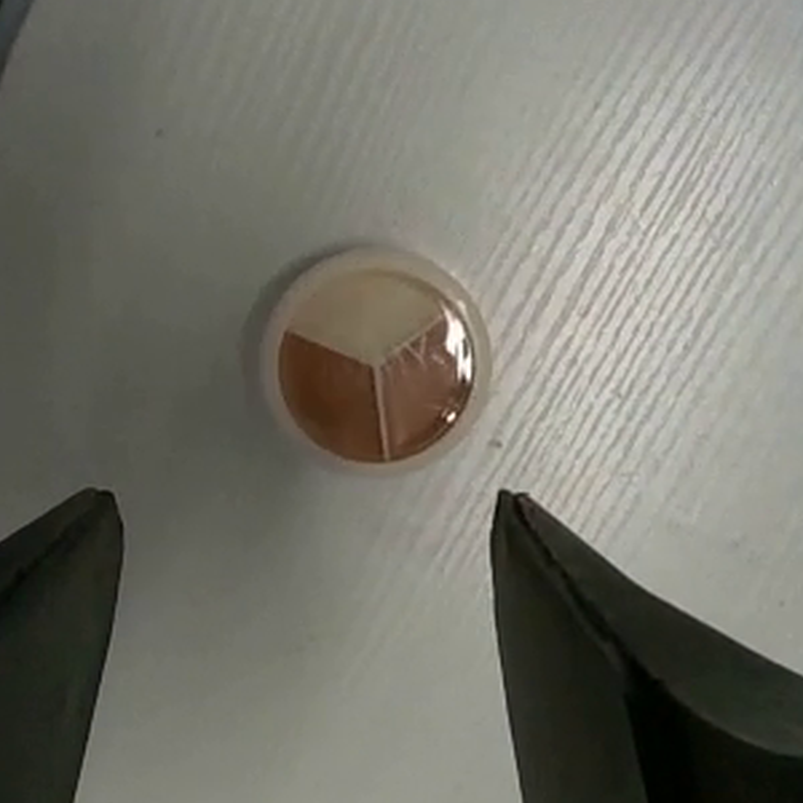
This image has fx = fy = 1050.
1. Quick check: width of the round compact @ (376, 338)? Spell it out.
five centimetres
2. What depth would a depth sensor at the camera report for the round compact @ (376, 338)? Spell it out.
twenty-two centimetres
